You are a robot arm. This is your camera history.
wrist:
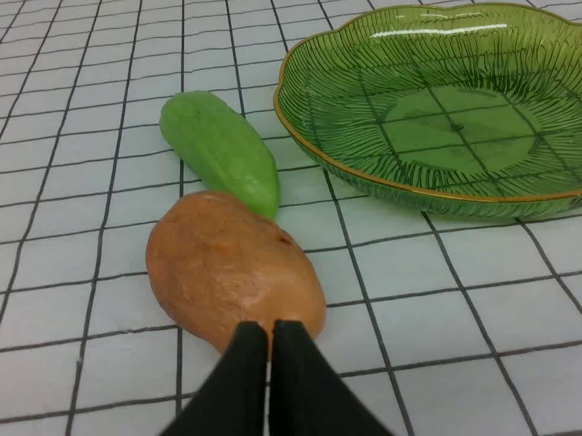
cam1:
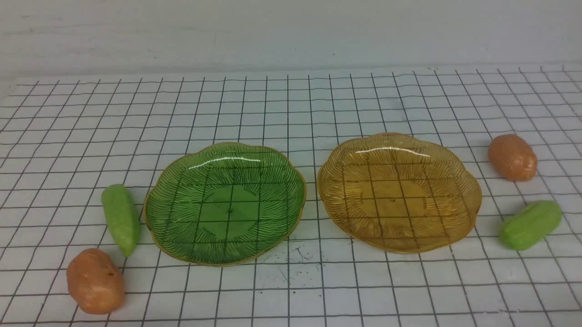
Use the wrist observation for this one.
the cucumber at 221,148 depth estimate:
31.6 centimeters
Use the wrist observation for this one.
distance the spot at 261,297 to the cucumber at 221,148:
12.2 centimeters
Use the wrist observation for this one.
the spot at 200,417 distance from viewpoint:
7.6 centimeters
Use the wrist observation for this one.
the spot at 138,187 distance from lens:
36.0 centimeters
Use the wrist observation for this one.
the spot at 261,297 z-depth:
22.2 centimeters
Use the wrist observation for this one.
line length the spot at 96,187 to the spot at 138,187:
2.9 centimeters
